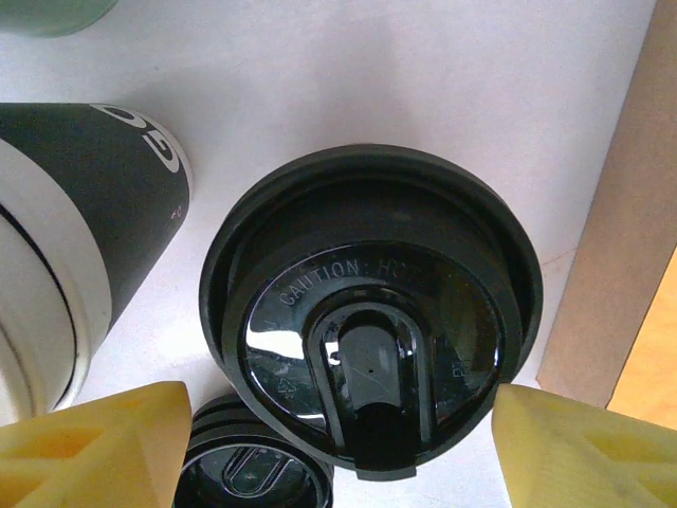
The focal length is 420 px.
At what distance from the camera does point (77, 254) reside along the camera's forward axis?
0.094 meters

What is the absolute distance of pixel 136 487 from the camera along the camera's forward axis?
0.071 m

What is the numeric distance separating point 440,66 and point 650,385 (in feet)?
0.502

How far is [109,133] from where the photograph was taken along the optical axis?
0.439 ft

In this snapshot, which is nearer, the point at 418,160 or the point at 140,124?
the point at 418,160

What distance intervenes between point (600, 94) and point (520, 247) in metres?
0.115

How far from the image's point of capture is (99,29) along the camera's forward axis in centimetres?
16.4

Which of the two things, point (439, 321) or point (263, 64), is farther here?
point (263, 64)

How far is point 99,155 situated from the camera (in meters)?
0.120

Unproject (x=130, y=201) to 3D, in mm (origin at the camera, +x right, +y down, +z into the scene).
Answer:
(-62, -16, 124)

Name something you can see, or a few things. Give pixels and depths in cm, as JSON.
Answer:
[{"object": "glossy lid", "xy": [369, 307], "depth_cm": 8.9}]

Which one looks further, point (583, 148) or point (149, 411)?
point (583, 148)

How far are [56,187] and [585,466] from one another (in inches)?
4.62

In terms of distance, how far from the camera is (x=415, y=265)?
87 mm

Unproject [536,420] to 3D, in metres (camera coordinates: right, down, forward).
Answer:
(0.036, 0.030, 0.075)

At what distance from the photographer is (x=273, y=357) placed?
99 millimetres

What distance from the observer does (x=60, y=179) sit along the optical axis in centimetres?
9.9

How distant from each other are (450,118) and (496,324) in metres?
0.109
